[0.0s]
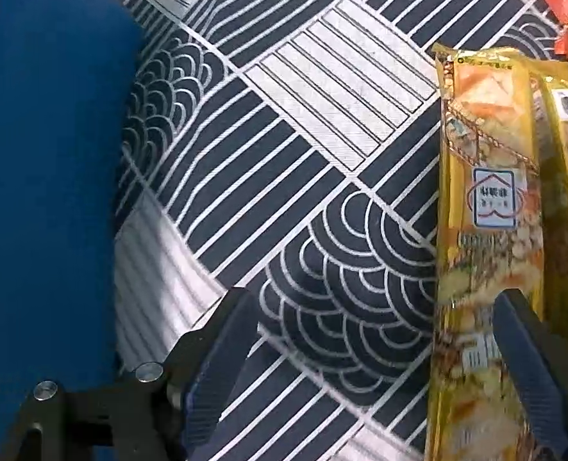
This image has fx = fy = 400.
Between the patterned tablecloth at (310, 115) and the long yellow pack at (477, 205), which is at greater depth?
The patterned tablecloth
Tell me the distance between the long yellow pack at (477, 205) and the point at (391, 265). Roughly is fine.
44 millimeters
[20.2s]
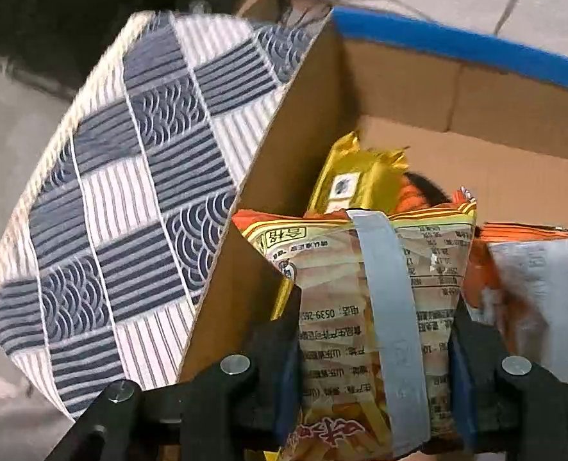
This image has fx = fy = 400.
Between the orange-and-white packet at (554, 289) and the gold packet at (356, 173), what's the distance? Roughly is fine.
135 millimeters
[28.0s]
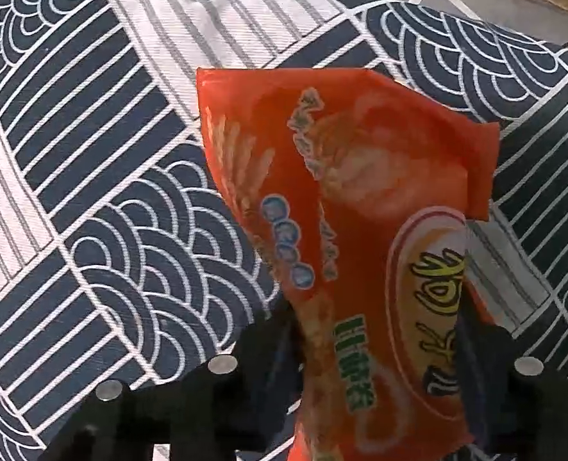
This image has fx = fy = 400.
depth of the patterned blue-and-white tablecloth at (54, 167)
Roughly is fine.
139 millimeters
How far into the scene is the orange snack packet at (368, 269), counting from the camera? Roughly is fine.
98 millimeters
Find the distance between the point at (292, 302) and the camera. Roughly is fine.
102 millimeters
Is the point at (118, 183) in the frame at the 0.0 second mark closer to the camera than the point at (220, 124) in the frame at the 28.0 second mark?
No
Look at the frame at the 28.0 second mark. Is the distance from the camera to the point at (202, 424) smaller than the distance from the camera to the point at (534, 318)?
Yes
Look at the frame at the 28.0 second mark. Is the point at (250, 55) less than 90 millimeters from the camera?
No
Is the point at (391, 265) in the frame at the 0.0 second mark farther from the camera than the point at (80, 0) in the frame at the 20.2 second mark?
No
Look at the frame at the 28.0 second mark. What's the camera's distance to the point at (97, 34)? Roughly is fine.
132 millimeters
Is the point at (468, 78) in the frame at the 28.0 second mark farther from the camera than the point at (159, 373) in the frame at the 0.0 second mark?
Yes
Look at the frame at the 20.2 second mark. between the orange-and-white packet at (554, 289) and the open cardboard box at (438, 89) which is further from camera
The open cardboard box
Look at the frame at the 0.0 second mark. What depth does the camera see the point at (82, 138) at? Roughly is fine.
172 millimeters
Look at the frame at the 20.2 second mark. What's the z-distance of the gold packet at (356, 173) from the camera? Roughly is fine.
238 millimeters
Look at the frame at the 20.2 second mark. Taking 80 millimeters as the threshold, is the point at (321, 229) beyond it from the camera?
Yes
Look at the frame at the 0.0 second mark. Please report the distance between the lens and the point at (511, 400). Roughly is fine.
114 millimeters
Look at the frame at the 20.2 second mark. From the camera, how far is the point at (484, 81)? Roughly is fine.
238 millimeters
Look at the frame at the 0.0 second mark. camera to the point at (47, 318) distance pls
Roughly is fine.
139 millimeters
